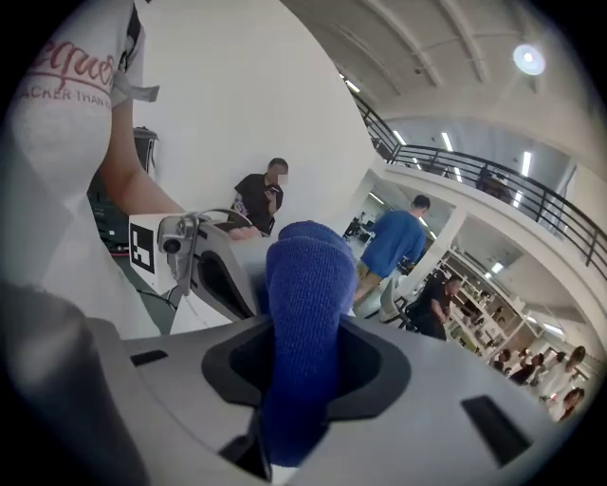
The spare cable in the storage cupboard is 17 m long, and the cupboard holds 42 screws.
How far away does the spot at pixel (391, 154) sit from the point where this was shot? Roughly is fine.
3.6 metres
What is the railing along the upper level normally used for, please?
Keeping people from falling.
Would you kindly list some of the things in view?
Gripper, knitted item, people, railing, ceiling lights, white wall.
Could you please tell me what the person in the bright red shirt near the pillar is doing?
The shirt is blue; they're standing, facing away.
how far away is the spot at pixel (339, 140) from the camera in this shot
Roughly is fine.
1.6 metres
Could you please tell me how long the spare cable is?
The spare cable is 17 m long.
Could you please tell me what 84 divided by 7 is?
It's 12.
